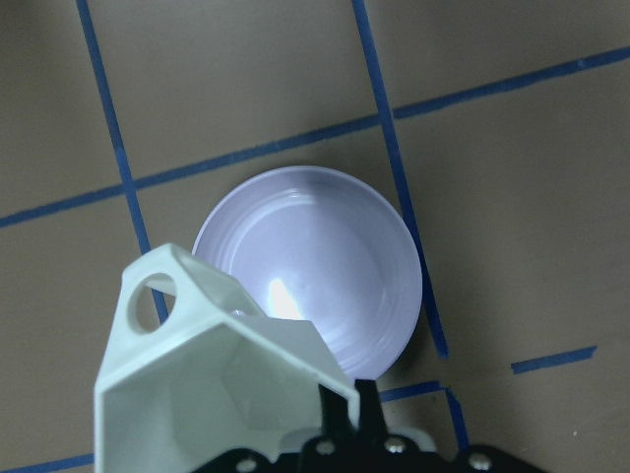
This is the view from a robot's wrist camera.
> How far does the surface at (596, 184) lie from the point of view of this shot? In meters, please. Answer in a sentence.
The surface at (596, 184) lies at roughly 0.385 m from the camera.
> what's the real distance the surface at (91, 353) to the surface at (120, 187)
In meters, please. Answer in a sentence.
Going straight from the surface at (91, 353) to the surface at (120, 187) covers 0.159 m.
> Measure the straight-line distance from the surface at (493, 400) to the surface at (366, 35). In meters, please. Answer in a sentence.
The surface at (493, 400) and the surface at (366, 35) are 0.338 m apart.
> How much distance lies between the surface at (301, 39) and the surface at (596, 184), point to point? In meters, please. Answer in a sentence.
In the real scene, the surface at (301, 39) and the surface at (596, 184) are separated by 0.280 m, point to point.
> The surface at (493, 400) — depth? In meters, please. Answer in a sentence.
Seen from the camera, the surface at (493, 400) lies at a depth of 0.405 m.
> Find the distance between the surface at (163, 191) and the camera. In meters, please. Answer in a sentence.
The surface at (163, 191) appears at a camera distance of 0.412 m.
